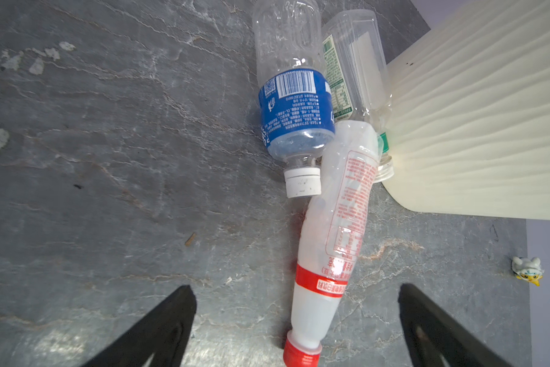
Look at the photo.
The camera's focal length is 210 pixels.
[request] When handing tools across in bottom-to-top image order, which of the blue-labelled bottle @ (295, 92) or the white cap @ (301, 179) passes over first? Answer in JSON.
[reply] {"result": "the white cap"}
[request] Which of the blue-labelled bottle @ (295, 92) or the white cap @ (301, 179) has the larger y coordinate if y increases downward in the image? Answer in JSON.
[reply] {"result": "the white cap"}
